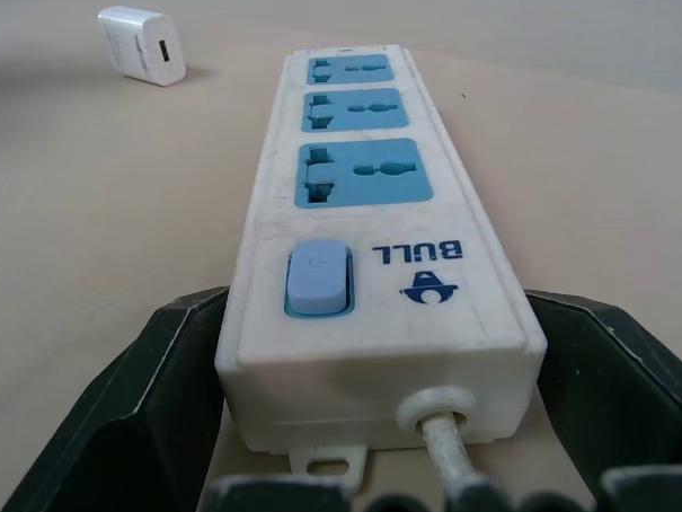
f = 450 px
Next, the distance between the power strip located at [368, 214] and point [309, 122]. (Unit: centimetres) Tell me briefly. Around 5.1 cm, point to point.
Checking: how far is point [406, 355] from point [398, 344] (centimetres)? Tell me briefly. My estimate is 0.2 cm.
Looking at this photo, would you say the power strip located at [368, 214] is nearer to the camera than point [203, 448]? no
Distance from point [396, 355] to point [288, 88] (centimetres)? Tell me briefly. About 11.9 cm.
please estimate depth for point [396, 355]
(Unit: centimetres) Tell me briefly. 7.0 cm from the camera.
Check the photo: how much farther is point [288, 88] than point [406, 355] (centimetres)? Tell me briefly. It's 8.7 cm deeper.
